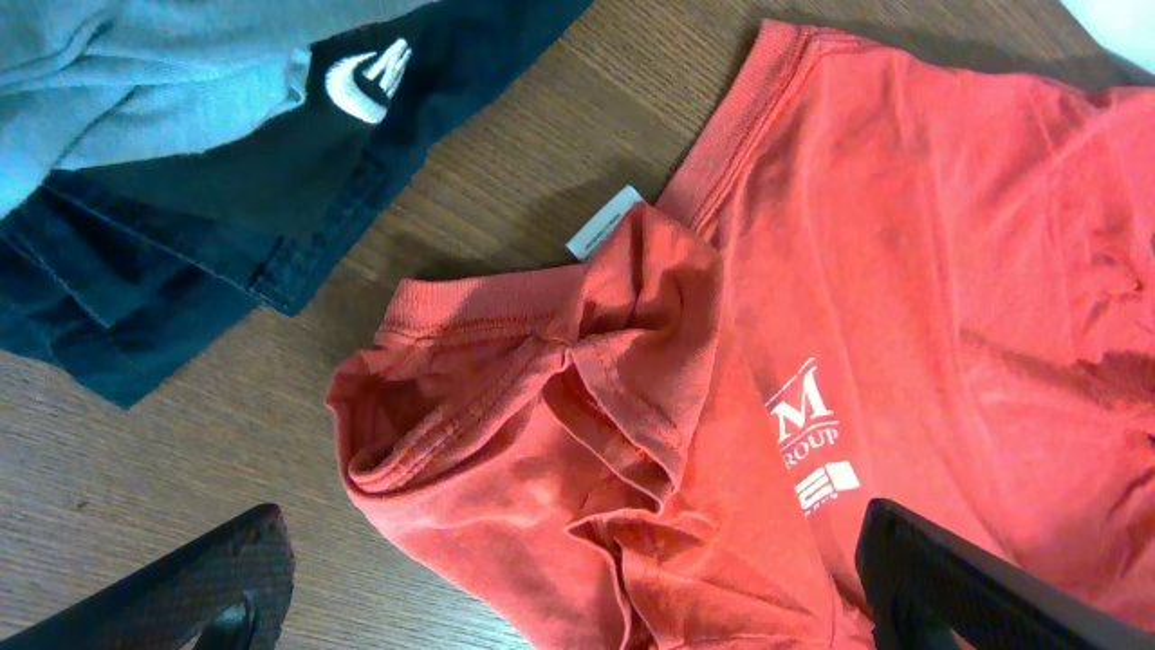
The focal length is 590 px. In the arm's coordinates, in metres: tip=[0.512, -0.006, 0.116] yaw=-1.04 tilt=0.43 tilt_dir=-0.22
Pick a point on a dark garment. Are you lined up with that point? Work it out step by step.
Dark garment: at (134, 277)
Spot straight below the gripper: (483, 388)
Gap right in the image ≈ -0.093 m
Gap up in the image ≈ 0.036 m
Image right, in the arm's axes = (cos(yaw), sin(yaw)) = (cos(-1.04), sin(-1.04)) = (0.506, -0.862)
Image up, in the arm's axes = (-sin(yaw), cos(yaw)) = (0.862, 0.506)
Move = gap right · image right + gap up · image up = -0.093 · (0.506, -0.862) + 0.036 · (0.862, 0.506) = (-0.016, 0.098) m
Goal = tip + move = (0.512, -0.006) + (-0.016, 0.098) = (0.496, 0.092) m
Length of the move = √((-0.016)² + 0.098²) = 0.099 m
Lined up (within 0.02 m)? 0.099 ≥ 0.02, so no
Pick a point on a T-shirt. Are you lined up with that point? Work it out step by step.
T-shirt: at (636, 417)
Spot straight below the gripper: (483, 388)
Gap right in the image ≈ 0.045 m
Gap up in the image ≈ -0.008 m
Image right, in the arm's axes = (cos(yaw), sin(yaw)) = (cos(-1.04), sin(-1.04)) = (0.506, -0.862)
Image up, in the arm's axes = (-sin(yaw), cos(yaw)) = (0.862, 0.506)
Move = gap right · image right + gap up · image up = 0.045 · (0.506, -0.862) + (-0.008) · (0.862, 0.506) = (0.016, -0.043) m
Goal = tip + move = (0.512, -0.006) + (0.016, -0.043) = (0.528, -0.049) m
Length of the move = √(0.016² + (-0.043)²) = 0.046 m
Lined up (within 0.02 m)? 0.046 ≥ 0.02, so no
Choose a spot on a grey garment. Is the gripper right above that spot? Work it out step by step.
Grey garment: at (141, 80)
Spot straight below the gripper: (483, 388)
Gap right in the image ≈ -0.073 m
Gap up in the image ≈ 0.078 m
Image right, in the arm's axes = (cos(yaw), sin(yaw)) = (cos(-1.04), sin(-1.04)) = (0.506, -0.862)
Image up, in the arm's axes = (-sin(yaw), cos(yaw)) = (0.862, 0.506)
Move = gap right · image right + gap up · image up = -0.073 · (0.506, -0.862) + 0.078 · (0.862, 0.506) = (0.030, 0.102) m
Goal = tip + move = (0.512, -0.006) + (0.030, 0.102) = (0.542, 0.096) m
Length of the move = √(0.030² + 0.102²) = 0.106 m
Lined up (within 0.02 m)? 0.106 ≥ 0.02, so no
